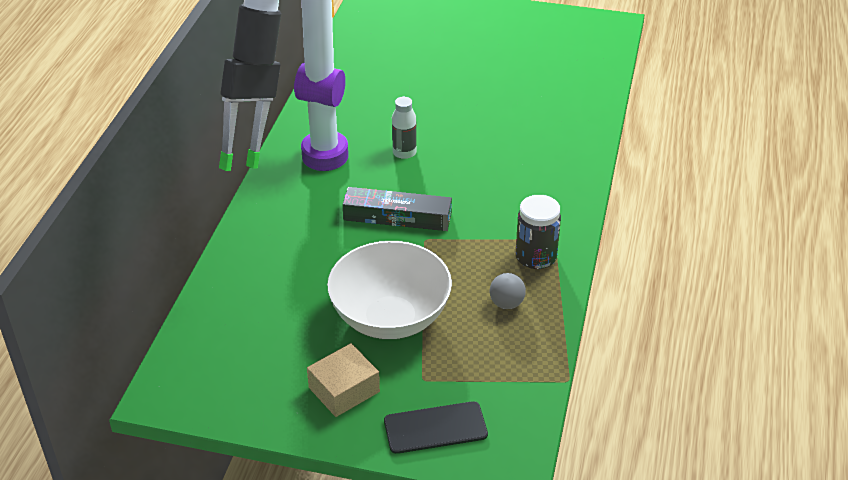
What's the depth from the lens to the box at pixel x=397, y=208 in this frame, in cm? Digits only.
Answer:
202
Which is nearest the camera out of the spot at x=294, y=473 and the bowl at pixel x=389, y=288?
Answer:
bowl at pixel x=389, y=288
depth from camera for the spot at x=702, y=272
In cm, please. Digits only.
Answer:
312
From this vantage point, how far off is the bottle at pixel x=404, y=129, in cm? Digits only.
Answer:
214
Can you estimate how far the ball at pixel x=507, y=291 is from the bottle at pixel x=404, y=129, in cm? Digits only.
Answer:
43
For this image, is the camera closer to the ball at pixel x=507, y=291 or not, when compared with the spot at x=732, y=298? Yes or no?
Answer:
yes
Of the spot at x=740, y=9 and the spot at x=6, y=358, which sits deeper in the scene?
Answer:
spot at x=740, y=9
